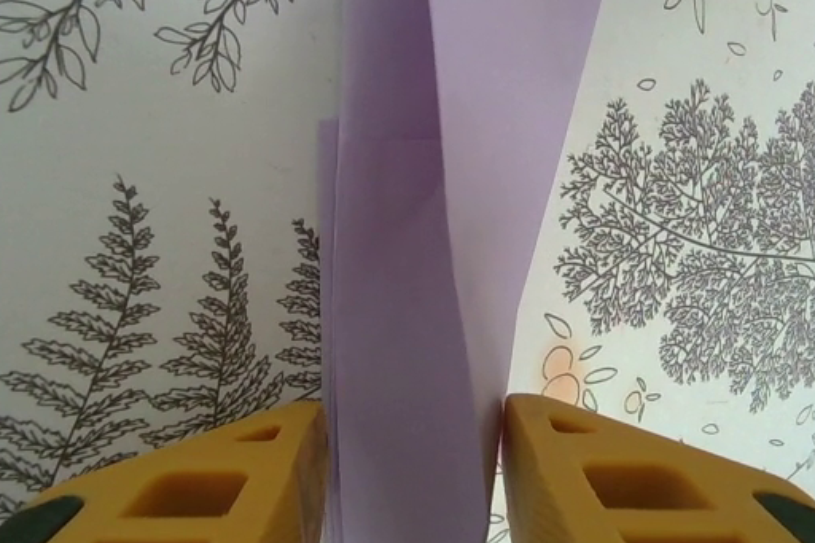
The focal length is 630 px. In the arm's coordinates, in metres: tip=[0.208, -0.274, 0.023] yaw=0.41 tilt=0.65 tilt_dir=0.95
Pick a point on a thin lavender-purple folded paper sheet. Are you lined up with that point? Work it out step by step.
Thin lavender-purple folded paper sheet: at (425, 212)
Where the gripper would land if lowered straight down: (389, 409)
Offset right in the image ≈ 0.007 m
Offset up in the image ≈ 0.031 m
Image right, in the arm's axes = (cos(yaw), sin(yaw)) = (cos(0.41), sin(0.41)) = (0.917, 0.399)
Image up, in the arm's axes = (-sin(yaw), cos(yaw)) = (-0.399, 0.917)
Move = offset right × image right + offset up × image up = 0.007 × (0.917, 0.399) + 0.031 × (-0.399, 0.917) = (-0.006, 0.031) m
Target = tip + move = (0.208, -0.274) + (-0.006, 0.031) = (0.202, -0.243) m
Length of the move = √((-0.006)² + 0.031²) = 0.032 m
Lined up (within 0.02 m)? 0.032 ≥ 0.02, so no
